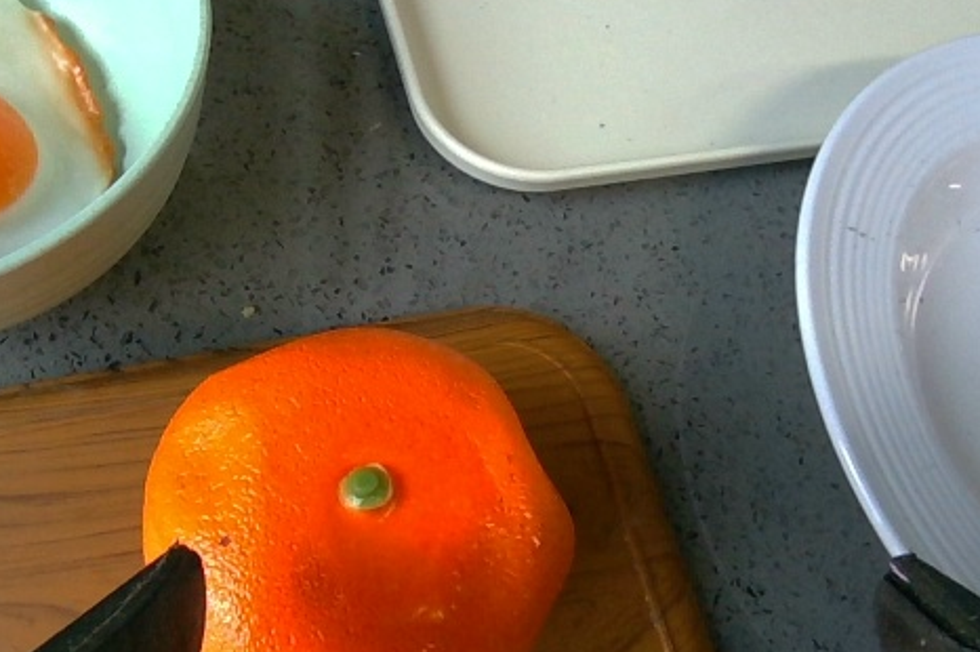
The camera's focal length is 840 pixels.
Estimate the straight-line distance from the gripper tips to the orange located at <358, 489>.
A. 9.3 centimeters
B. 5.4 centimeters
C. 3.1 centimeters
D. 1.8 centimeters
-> C
